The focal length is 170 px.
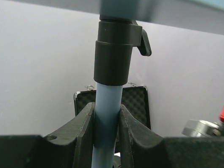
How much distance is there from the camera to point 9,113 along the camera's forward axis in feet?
1.616

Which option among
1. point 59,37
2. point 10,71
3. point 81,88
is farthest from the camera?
point 81,88

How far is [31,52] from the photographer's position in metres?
0.514

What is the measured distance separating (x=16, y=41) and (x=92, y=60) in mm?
354

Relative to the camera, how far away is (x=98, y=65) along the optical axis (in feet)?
0.344

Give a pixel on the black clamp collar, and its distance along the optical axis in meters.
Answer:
(113, 54), 0.099 meters

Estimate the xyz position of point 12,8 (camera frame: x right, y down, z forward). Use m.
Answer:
(-0.271, -0.205, 0.441)

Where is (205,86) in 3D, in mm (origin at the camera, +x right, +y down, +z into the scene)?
(313, 9, 554)

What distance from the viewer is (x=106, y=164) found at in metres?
0.130

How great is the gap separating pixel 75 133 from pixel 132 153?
2.9 centimetres

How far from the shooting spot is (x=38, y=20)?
51.1cm

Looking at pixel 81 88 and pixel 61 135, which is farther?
pixel 81 88

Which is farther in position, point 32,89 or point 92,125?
point 32,89

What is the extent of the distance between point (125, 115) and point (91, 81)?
0.703m

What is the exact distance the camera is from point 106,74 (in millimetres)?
104

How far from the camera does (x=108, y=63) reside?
0.101m

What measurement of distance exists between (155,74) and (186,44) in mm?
152

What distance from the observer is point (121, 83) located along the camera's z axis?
0.355 ft
